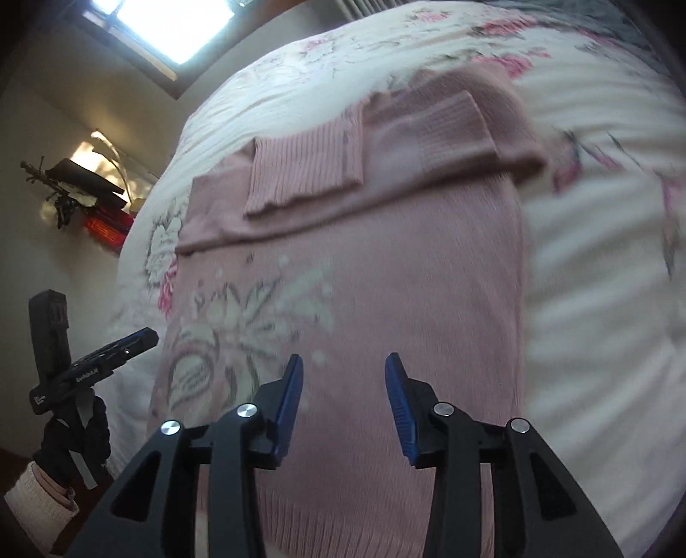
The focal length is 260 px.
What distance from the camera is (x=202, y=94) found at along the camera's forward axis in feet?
4.28

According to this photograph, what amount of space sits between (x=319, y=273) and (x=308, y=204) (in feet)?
0.30

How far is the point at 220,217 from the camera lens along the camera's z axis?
1.111 feet

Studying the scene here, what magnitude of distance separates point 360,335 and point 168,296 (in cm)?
34.9

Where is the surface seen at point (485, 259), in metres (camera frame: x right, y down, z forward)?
(0.106, -0.025, 0.177)

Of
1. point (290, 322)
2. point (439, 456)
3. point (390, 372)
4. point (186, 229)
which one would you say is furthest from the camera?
point (186, 229)

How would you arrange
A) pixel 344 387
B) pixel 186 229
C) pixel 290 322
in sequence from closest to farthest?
pixel 344 387, pixel 290 322, pixel 186 229

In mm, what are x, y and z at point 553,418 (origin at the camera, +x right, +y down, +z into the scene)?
(141, 85, 119)

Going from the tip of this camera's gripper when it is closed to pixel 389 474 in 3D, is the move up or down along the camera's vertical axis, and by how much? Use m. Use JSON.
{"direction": "down", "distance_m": 0.103}

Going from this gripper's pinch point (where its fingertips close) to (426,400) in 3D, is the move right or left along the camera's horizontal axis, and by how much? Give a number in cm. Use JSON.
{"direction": "right", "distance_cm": 2.8}

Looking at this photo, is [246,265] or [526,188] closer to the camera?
[526,188]

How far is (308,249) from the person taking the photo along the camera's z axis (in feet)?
0.88

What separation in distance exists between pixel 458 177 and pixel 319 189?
15.1 cm

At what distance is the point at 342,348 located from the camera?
21.6cm

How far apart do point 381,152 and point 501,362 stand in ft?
0.79

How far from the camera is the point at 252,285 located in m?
0.29

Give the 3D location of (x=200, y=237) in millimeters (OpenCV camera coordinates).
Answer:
(-213, -80, 340)

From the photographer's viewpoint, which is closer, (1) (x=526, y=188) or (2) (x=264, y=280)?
(1) (x=526, y=188)

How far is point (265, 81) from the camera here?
573mm

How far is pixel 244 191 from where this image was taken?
33.6 cm

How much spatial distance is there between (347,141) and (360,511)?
38.7cm

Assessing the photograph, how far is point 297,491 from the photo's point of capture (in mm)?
191

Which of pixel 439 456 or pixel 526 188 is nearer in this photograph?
pixel 439 456

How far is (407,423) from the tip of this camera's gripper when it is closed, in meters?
0.06

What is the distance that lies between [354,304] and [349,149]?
188mm

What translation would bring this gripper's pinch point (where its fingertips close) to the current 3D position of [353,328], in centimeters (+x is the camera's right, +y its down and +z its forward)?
(0.6, -0.6, 8.9)

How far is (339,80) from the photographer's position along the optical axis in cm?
37.4
